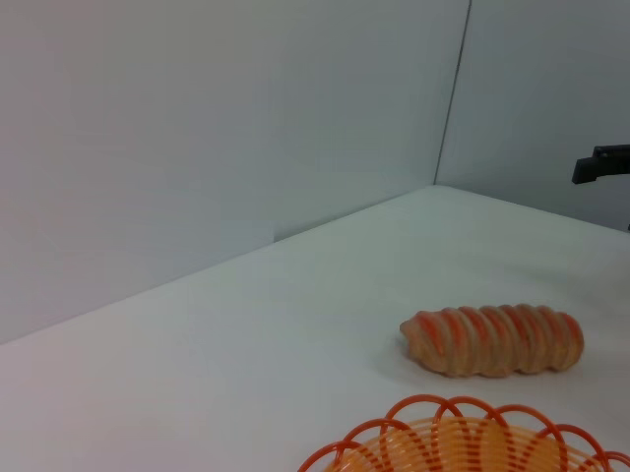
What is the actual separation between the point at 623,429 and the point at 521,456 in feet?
0.399

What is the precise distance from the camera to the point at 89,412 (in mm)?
365

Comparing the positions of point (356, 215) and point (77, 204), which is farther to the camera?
point (356, 215)

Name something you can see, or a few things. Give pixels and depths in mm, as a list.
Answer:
- bread (492, 340): 431 mm

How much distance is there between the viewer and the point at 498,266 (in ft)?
2.114

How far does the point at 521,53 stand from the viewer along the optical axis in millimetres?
821

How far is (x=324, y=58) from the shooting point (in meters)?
0.607

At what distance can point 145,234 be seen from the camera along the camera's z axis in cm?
49.4

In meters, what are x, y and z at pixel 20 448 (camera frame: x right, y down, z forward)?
(-0.158, 0.115, 0.332)

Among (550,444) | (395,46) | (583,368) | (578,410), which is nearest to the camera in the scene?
(550,444)

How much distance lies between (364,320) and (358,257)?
5.29 inches

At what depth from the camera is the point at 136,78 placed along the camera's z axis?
439mm

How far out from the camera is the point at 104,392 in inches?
15.12

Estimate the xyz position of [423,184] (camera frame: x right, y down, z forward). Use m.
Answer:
(0.172, -0.082, 0.896)

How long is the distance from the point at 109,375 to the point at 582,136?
69.2 cm

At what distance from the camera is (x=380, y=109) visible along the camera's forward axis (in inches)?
28.58

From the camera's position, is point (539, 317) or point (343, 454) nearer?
point (343, 454)

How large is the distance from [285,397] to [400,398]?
78 mm
